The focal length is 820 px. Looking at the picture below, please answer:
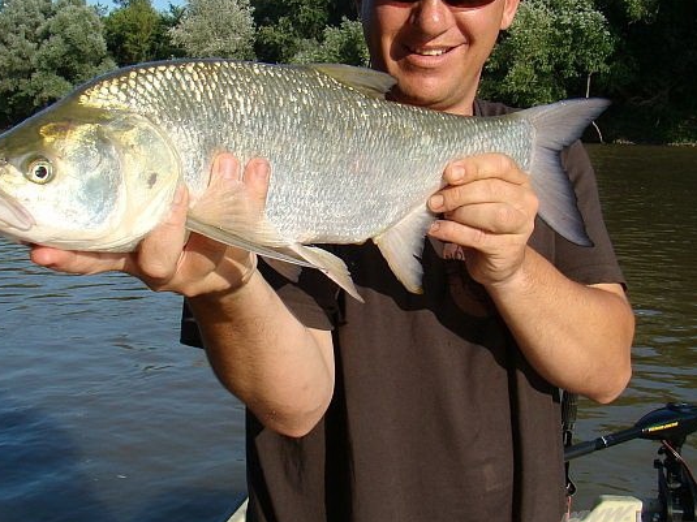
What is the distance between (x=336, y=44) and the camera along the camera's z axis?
31.1 m

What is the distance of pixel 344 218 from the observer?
6.62 feet

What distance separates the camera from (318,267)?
5.96ft

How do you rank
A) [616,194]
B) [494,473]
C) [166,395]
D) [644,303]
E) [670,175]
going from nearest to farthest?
[494,473]
[166,395]
[644,303]
[616,194]
[670,175]

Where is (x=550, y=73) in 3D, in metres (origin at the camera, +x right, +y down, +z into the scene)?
(7.40, -6.89, 30.08)

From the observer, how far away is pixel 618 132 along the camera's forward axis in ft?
112

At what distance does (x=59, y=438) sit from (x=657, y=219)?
12345 millimetres

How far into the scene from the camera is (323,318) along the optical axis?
1.94 metres

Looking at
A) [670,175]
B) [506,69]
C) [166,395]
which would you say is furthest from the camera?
[506,69]

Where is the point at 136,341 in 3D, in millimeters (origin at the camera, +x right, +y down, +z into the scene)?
(-2206, 838, 8428)

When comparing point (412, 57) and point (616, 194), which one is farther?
point (616, 194)

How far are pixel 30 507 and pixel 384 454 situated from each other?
4.33m

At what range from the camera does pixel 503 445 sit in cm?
196

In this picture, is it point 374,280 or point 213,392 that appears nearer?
point 374,280

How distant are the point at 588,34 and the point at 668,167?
25.4 ft

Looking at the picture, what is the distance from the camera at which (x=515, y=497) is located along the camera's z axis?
1974 millimetres

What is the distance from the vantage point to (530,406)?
1.98 metres

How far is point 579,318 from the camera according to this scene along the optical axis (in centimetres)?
195

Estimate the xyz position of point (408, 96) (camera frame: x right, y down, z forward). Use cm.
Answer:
(17, -46, 230)

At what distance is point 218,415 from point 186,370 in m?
1.11

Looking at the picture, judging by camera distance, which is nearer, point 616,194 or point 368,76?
point 368,76

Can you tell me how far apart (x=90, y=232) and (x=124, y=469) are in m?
4.64

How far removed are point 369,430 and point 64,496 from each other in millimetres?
4366
